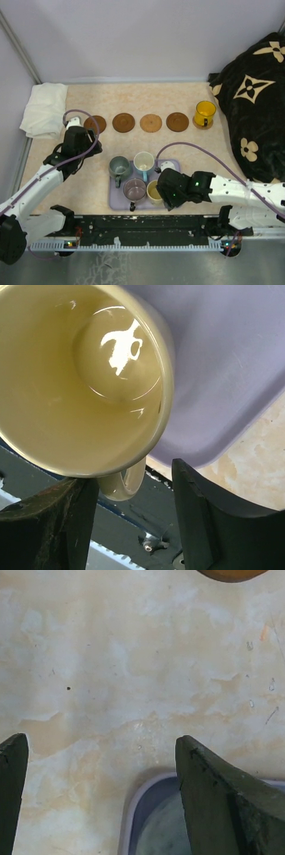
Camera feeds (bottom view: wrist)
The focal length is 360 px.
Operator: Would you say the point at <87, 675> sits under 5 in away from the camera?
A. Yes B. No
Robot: B
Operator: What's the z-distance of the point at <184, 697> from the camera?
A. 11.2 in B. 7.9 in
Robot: A
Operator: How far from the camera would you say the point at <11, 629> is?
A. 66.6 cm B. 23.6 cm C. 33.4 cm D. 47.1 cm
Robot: B
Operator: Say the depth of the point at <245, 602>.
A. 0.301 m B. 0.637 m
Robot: A
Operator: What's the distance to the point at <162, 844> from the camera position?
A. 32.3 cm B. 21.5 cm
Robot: B
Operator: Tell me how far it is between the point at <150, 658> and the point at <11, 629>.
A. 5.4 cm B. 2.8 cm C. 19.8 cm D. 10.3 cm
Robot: D
